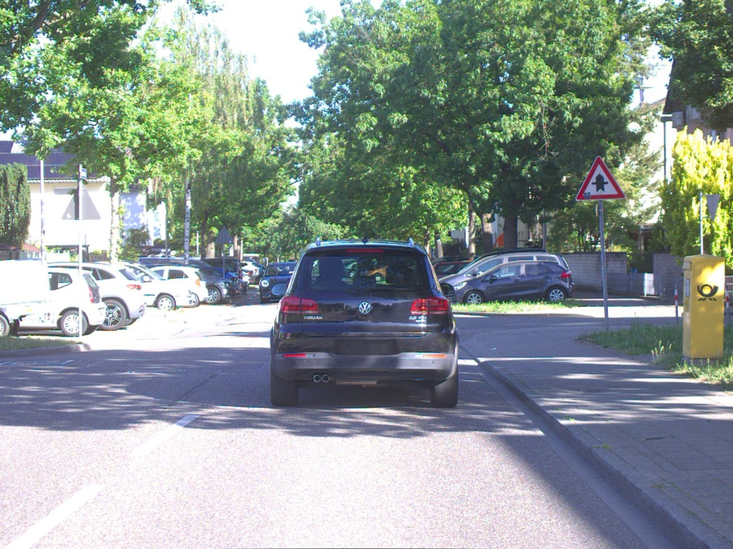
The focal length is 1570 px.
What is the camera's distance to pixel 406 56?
54.3 meters

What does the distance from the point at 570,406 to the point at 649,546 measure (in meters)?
6.45

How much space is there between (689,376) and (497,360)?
5142 mm

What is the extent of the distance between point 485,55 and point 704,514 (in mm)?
47449

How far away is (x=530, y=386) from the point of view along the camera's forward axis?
17.0m

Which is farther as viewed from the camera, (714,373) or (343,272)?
(714,373)

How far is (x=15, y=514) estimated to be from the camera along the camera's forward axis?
8960mm

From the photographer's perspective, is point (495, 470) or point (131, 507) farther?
point (495, 470)

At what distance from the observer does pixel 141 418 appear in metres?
14.3

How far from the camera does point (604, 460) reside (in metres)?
11.1

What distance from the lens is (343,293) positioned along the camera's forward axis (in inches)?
565

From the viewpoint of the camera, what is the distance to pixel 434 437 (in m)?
12.7

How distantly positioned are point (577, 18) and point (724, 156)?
9429 millimetres

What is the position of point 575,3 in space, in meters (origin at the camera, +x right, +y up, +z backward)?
(6.66, 8.61, -50.16)

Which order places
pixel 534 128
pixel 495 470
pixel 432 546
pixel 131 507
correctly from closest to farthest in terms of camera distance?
pixel 432 546, pixel 131 507, pixel 495 470, pixel 534 128

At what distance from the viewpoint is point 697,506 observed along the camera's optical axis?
8681 mm

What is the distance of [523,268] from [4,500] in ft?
132

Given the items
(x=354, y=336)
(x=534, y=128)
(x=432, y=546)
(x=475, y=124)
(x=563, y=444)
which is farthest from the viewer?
(x=475, y=124)

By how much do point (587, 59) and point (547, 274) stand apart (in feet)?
26.9

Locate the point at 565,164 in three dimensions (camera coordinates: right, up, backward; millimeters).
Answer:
(7120, 3921, -56393)

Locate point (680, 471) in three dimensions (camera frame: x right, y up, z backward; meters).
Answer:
(2.01, -1.25, -10.09)

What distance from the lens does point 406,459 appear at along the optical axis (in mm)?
11386

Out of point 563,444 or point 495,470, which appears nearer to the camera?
point 495,470
